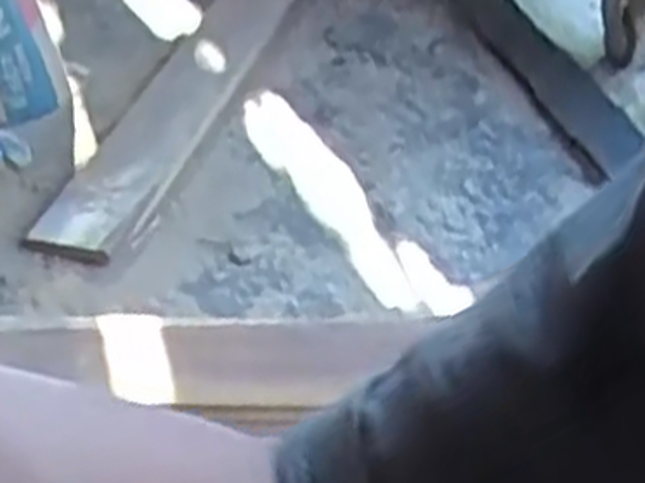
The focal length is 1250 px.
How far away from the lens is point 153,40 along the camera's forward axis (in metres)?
1.50

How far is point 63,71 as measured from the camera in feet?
4.58

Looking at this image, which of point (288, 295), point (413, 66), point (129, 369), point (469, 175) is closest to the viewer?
point (129, 369)

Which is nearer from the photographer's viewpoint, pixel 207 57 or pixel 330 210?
pixel 330 210

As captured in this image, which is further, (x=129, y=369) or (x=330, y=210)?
(x=330, y=210)

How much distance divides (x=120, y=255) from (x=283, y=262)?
0.15m

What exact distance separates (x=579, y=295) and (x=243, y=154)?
3.356ft

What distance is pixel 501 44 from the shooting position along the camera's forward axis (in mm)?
1415

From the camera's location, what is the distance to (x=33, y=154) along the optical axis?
1.31 m

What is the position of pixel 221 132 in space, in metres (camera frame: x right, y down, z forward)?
(-0.105, -0.113, 1.303)

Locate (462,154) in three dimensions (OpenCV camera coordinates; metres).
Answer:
(0.139, -0.087, 1.280)

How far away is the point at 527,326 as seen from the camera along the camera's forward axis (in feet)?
0.94

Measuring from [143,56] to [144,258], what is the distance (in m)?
0.35

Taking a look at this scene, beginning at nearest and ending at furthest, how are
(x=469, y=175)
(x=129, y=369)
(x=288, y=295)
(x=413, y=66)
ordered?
(x=129, y=369), (x=288, y=295), (x=469, y=175), (x=413, y=66)

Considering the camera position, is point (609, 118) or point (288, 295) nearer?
point (288, 295)

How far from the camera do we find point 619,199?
0.983ft

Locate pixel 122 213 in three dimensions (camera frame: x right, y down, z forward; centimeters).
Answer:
(-19.3, -2.7, 120.2)

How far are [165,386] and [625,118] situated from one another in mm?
568

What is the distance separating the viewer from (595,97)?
132.8cm

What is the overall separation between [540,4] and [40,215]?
24.55 inches

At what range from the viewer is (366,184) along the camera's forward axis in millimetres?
1255

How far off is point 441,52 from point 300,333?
51.7 centimetres

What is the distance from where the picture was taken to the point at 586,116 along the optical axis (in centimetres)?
131.1
